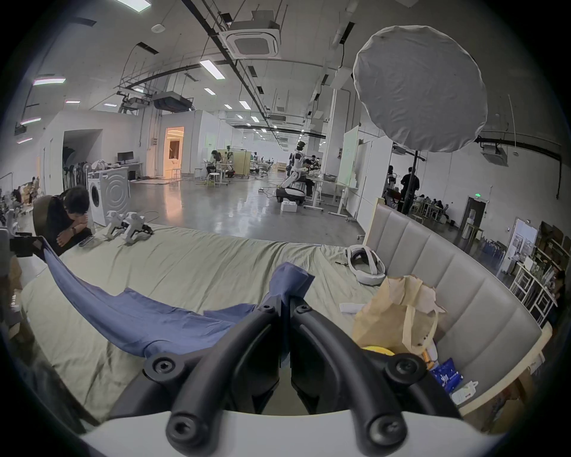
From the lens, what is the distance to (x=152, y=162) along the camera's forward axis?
5253 millimetres

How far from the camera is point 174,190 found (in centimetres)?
417.5

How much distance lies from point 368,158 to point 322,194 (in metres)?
2.464

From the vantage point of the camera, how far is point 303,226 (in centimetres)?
284.2

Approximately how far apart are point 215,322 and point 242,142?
24.157 feet

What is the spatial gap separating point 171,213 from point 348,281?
3078 mm

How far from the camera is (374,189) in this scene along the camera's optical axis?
8.431 feet

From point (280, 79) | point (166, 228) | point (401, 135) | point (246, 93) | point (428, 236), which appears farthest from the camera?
point (246, 93)

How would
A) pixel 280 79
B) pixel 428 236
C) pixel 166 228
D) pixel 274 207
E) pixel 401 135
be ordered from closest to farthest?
pixel 428 236, pixel 401 135, pixel 166 228, pixel 274 207, pixel 280 79

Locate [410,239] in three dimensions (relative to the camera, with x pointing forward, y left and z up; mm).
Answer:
(641, -574, -47)

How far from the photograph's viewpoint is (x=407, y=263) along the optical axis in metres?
0.630

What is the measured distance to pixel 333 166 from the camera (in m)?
5.238

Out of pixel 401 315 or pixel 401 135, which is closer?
pixel 401 315

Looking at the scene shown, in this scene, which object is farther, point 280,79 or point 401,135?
point 280,79

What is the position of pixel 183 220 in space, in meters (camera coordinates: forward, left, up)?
(2.440, 1.663, 0.147)

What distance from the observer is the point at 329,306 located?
602 millimetres

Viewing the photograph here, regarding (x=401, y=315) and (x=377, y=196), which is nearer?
(x=401, y=315)

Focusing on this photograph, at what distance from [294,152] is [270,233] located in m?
2.332

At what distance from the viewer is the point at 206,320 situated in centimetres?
44.7

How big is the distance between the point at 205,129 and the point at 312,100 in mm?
4463

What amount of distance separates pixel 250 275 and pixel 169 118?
797.8 cm

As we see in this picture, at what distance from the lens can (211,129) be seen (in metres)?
5.934

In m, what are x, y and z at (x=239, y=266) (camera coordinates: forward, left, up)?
(0.775, 0.217, -0.178)
